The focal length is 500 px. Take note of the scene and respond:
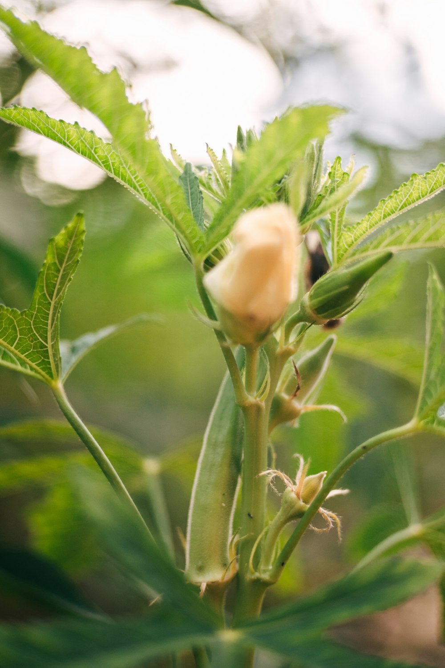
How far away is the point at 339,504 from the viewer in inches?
62.3

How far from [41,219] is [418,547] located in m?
1.28

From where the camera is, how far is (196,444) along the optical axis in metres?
0.69

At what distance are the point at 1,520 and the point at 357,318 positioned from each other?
1214 mm

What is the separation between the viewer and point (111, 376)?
4.75 feet

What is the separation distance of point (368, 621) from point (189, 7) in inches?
65.5

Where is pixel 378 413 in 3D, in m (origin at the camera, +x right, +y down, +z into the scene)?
(0.43, 0.22, 1.40)

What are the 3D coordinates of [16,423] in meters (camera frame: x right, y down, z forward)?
(-0.23, 0.10, 0.55)

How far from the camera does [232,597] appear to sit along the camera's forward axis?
140cm

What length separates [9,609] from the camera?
1.08 metres

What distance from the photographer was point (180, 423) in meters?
1.84

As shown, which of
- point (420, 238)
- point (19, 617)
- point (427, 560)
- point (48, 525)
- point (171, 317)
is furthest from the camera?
point (171, 317)

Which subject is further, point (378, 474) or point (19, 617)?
point (378, 474)

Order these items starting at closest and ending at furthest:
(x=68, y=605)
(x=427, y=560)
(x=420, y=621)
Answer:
(x=427, y=560) < (x=68, y=605) < (x=420, y=621)

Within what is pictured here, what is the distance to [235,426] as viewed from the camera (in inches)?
14.7

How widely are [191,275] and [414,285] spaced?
0.89 metres

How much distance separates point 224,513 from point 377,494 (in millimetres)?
1094

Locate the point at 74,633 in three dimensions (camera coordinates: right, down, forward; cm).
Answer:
(-6, 13, 21)

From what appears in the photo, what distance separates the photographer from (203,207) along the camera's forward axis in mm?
346

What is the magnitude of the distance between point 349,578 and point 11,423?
446 mm

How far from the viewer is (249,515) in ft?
1.13

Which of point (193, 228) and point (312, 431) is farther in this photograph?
point (312, 431)
